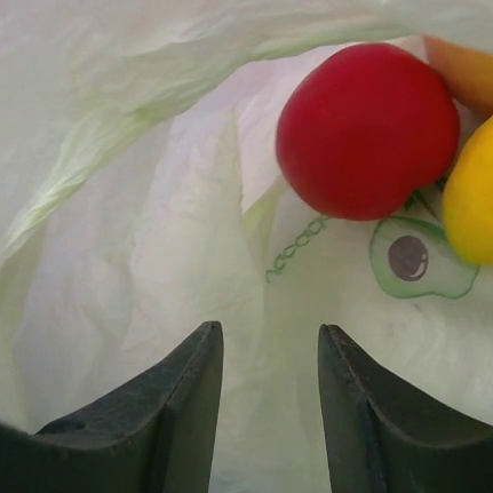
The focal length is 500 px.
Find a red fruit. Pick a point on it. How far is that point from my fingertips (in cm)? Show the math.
Where the fingertips would meet: at (268, 334), depth ≈ 14.9 cm
Red fruit: at (368, 119), depth ≈ 20.1 cm
Ahead = object depth - fingertip depth = 20.1 - 14.9 = 5.2 cm
Right of the fingertips ≈ 3.9 cm
Down from the fingertips ≈ -8.1 cm
Total distance = √(ahead² + right² + down²) = √(5.2² + 3.9² + (-8.1)²) = 10.4 cm
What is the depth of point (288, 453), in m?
0.230
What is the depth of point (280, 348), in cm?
24.8
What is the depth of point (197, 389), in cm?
9.8
